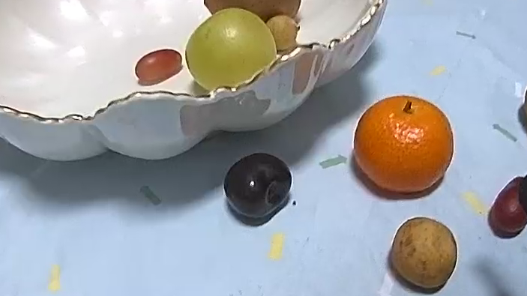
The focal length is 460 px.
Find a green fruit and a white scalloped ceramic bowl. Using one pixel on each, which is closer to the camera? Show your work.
Green fruit: pixel (229, 47), depth ≈ 22.3 cm
White scalloped ceramic bowl: pixel (37, 64), depth ≈ 29.7 cm
Compare the depths: 22.3 < 29.7
Answer: green fruit
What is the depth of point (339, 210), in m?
0.20
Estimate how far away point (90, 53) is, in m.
0.31
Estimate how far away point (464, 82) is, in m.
0.26
